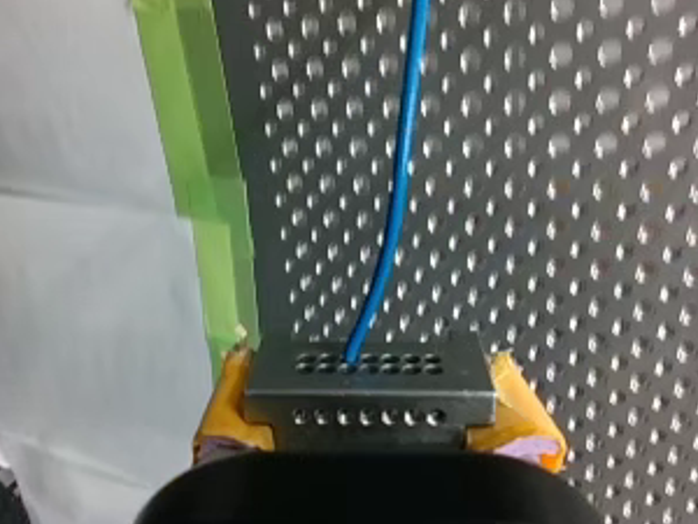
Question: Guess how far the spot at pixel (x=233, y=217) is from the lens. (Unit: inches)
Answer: That's 16.2 in.

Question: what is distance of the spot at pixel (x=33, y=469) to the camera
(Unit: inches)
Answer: Roughly 25.5 in.

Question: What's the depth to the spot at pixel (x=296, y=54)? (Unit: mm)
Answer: 359 mm.

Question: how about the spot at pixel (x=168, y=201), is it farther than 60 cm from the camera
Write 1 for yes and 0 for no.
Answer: 0

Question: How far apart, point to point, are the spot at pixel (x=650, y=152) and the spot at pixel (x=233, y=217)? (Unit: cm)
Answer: roughly 22.6 cm

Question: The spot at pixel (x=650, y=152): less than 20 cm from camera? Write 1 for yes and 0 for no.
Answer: 0

